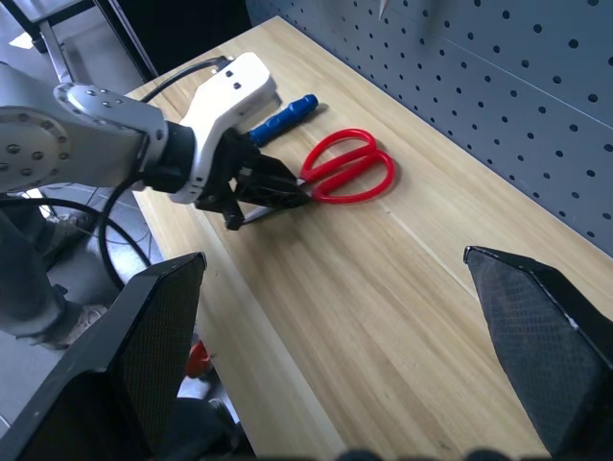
Depth check: is the blue-handled screwdriver at (x=283, y=117) in front of the point at (x=379, y=208) from the camera's point of view? (Y/N) -> N
Compute the depth difference, the point at (x=318, y=152) minus the point at (x=143, y=386). Round it. Tell me briefly. -> That's about 32 cm.
which one is more distant the point at (x=575, y=441) or the point at (x=455, y=280)
Tell me briefly. -> The point at (x=455, y=280) is the farther one.
Say the depth of the point at (x=386, y=245). Round it. Tell me briefly. -> Approximately 32 cm.
How far is the point at (x=269, y=34) from where the picture was taken? Round it. Tell me briefly. -> Roughly 54 cm from the viewpoint.
